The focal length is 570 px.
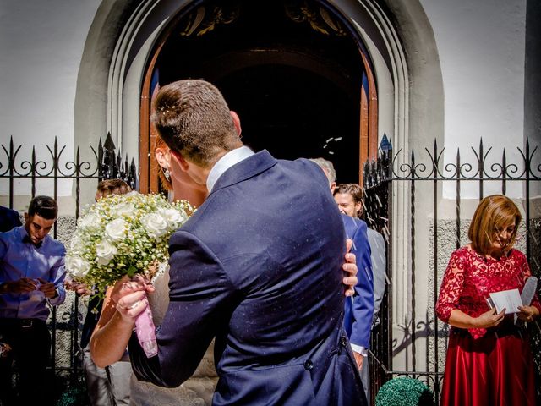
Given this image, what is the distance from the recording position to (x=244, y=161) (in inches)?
67.1

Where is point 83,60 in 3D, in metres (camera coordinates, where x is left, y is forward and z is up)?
(2.00, 6.05, 1.52)

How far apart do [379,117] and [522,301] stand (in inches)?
114

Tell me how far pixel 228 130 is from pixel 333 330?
700mm

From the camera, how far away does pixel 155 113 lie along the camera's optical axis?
1735 millimetres

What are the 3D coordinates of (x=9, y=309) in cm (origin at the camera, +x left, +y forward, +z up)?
(227, 492, -93)

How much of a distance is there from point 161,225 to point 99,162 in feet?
11.7

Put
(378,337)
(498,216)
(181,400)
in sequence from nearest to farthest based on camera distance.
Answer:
1. (181,400)
2. (498,216)
3. (378,337)

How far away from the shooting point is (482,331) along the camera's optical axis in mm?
4035

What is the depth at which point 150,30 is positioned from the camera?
6371 mm

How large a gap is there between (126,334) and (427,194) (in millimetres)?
4661

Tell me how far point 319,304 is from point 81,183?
478 cm

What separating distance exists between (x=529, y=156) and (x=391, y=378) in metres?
2.71

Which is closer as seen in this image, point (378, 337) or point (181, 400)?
point (181, 400)

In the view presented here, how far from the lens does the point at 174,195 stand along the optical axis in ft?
6.78

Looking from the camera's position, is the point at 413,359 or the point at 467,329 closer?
the point at 467,329

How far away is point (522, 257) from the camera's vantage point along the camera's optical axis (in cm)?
426

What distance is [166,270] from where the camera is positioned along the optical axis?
2.04 meters

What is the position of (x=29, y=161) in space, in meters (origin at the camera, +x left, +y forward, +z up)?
(2.59, 6.08, 0.45)

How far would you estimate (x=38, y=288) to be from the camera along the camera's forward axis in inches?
189

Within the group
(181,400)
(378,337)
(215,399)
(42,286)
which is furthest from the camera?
(378,337)

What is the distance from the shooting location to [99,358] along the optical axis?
1.86m

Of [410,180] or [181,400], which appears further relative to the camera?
[410,180]
